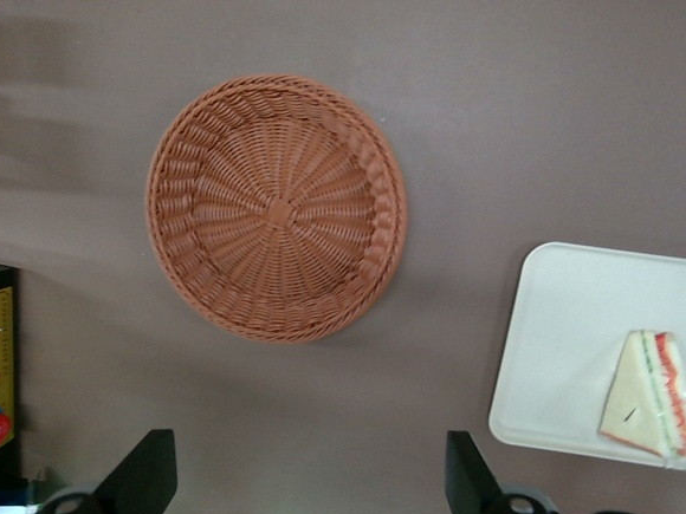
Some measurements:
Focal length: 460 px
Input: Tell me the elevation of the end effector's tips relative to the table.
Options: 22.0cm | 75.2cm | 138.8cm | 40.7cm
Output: 40.7cm
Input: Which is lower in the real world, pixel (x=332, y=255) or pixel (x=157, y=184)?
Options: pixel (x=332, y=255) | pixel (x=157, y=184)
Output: pixel (x=332, y=255)
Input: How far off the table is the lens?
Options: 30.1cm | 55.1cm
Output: 55.1cm
